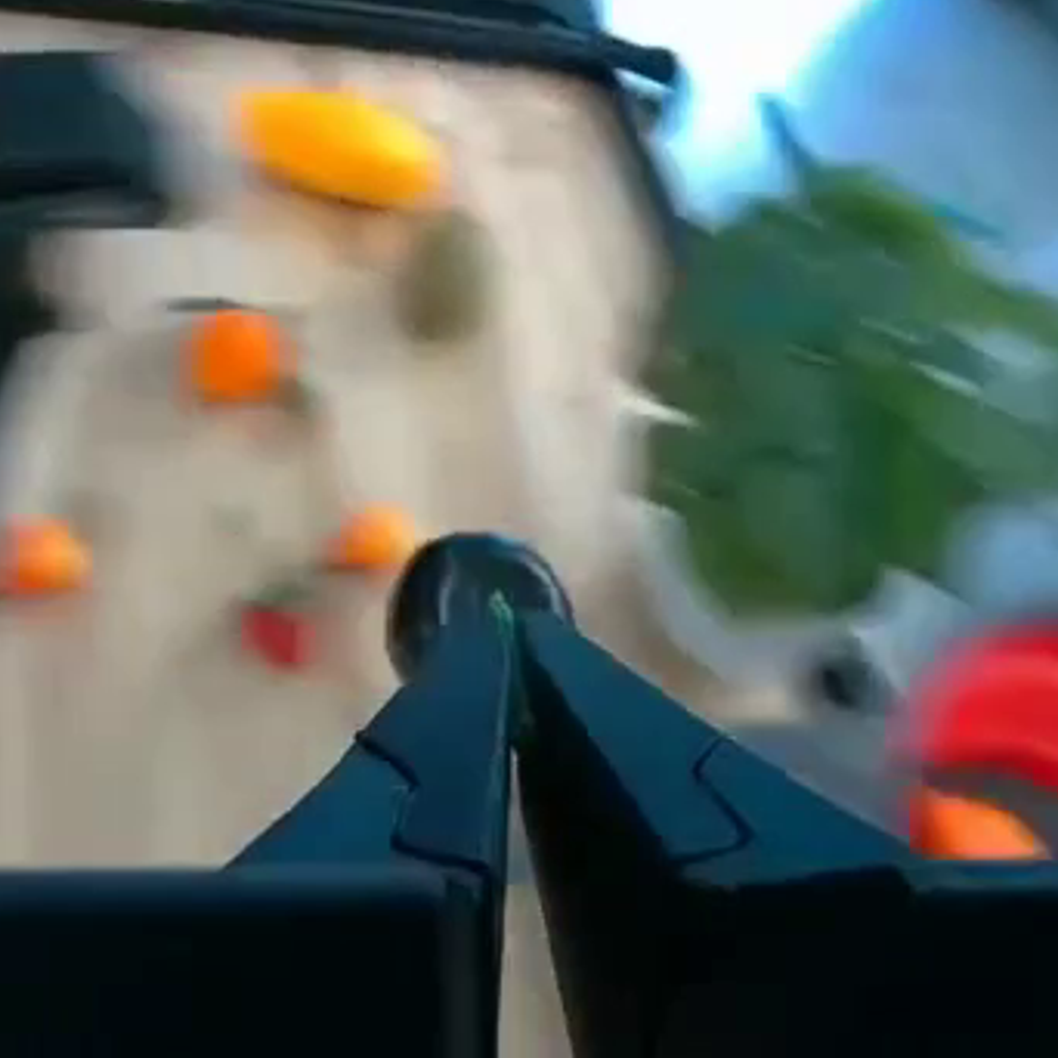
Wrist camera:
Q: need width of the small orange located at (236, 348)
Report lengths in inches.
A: Around 1.8 inches across.
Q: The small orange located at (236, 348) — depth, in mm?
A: Maybe 475 millimetres.
